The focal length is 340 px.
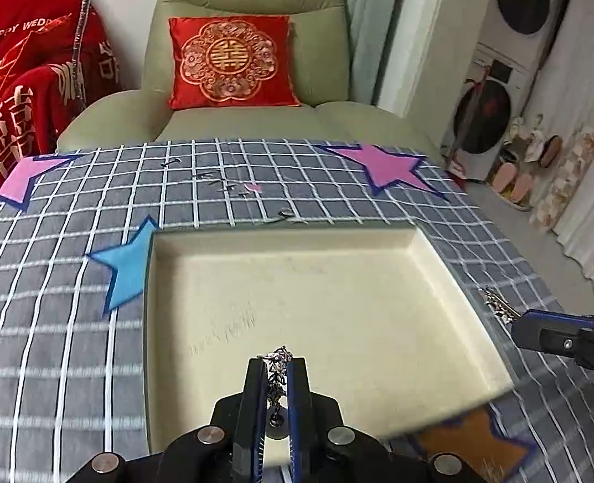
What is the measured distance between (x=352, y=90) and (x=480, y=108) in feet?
2.88

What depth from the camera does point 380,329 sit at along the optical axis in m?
0.29

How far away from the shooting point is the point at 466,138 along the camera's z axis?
1744mm

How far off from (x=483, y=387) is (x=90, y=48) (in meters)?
1.58

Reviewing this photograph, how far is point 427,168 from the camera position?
2.021 feet

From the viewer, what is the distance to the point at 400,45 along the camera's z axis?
46.72 inches

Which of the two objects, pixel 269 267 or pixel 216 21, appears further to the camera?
pixel 216 21

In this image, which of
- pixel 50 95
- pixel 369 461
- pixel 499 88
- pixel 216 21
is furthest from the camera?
pixel 499 88

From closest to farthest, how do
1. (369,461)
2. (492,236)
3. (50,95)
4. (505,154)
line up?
1. (369,461)
2. (492,236)
3. (50,95)
4. (505,154)

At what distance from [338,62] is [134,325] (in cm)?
126.3

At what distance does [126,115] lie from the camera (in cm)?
73.0

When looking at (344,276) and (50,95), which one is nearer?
(344,276)

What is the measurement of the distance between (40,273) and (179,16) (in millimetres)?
1116

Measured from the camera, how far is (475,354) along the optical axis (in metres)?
0.28

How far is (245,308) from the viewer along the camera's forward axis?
0.28m

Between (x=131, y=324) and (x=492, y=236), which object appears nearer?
(x=131, y=324)

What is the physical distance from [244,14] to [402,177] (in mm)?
928

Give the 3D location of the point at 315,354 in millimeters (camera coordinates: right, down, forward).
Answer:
(15, 89, 260)

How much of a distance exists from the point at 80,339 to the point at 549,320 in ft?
1.08

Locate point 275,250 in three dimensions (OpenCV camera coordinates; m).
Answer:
(-0.021, 0.009, 0.341)

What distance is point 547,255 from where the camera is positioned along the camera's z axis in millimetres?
1659

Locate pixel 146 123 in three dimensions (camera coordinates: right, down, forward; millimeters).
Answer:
(-365, -304, 758)

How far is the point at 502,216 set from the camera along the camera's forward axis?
184.4 centimetres
